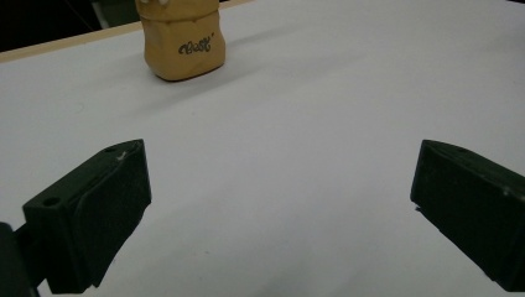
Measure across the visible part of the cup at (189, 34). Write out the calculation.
Real size ≈ 7.2 cm
Endpoints: (145, 42), (219, 30)
Size in pixels = √((219 − 145)² + (42 − 30)²) = 75 px
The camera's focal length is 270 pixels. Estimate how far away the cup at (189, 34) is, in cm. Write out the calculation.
Distance = focal length × real size ÷ size in pixels = 270 × 7.2 ÷ 75 = 25.9 cm
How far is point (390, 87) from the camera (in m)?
0.261
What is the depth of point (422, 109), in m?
0.234
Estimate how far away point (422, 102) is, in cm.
24.2
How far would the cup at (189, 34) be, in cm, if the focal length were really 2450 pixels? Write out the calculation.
Distance = focal length × real size ÷ size in pixels = 2450 × 7.2 ÷ 75 = 235.2 cm
